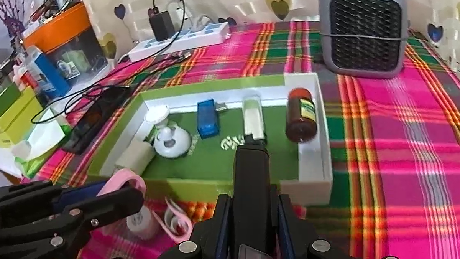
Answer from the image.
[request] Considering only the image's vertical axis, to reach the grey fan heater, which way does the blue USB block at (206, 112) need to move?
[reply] up
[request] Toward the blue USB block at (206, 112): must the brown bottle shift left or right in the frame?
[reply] left
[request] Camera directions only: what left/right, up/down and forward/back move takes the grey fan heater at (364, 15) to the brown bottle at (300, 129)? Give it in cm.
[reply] left 8.9 cm / down 13.9 cm / back 1.5 cm
